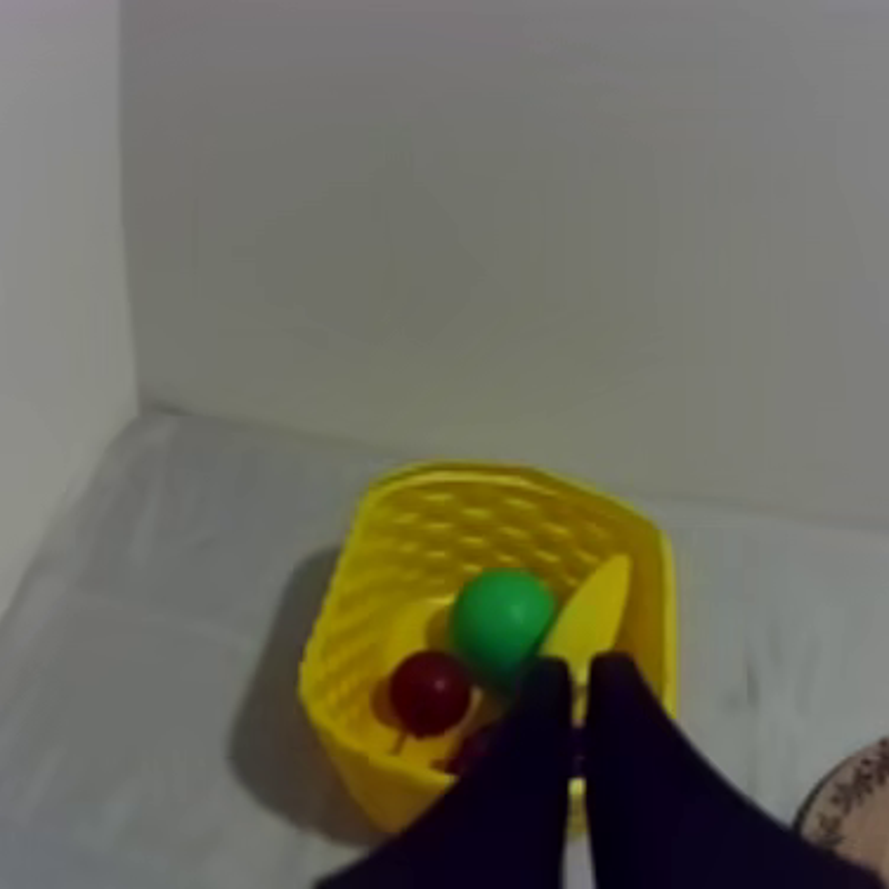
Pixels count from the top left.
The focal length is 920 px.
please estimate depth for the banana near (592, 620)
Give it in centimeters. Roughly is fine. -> 54 cm
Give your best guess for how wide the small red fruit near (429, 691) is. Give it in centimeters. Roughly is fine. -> 5 cm
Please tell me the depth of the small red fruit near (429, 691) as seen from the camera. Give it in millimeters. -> 521 mm
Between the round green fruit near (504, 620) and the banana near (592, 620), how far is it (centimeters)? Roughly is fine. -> 6 cm
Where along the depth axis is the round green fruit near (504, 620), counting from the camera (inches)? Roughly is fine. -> 22 in
